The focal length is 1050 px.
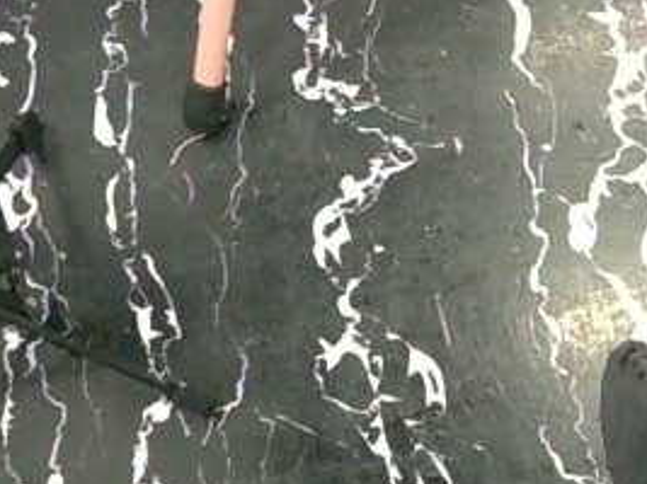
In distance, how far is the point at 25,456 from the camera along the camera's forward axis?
46.3cm

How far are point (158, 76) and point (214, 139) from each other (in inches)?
1.77

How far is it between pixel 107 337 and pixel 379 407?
12.7 cm

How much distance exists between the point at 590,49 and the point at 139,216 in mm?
213

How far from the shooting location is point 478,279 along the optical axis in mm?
438

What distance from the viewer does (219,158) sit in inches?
18.85

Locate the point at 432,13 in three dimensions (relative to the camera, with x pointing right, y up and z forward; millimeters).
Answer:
(49, 103, 473)

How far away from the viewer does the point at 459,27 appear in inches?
18.43

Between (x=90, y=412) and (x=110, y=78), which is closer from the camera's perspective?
(x=90, y=412)

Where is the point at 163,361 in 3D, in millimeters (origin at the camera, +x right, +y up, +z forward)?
(-70, -53, 460)

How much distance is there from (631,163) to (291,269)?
0.150 m

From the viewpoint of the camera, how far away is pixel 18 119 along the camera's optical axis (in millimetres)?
487

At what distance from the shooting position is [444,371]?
0.432 metres

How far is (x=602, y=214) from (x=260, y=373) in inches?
6.21

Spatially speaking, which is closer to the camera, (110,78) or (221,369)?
(221,369)

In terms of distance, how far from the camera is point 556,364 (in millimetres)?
422

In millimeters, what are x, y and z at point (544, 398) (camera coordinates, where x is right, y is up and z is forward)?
(88, -62, 420)

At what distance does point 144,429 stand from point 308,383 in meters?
0.076

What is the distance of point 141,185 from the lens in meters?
0.484

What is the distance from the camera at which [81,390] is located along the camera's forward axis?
18.30 inches
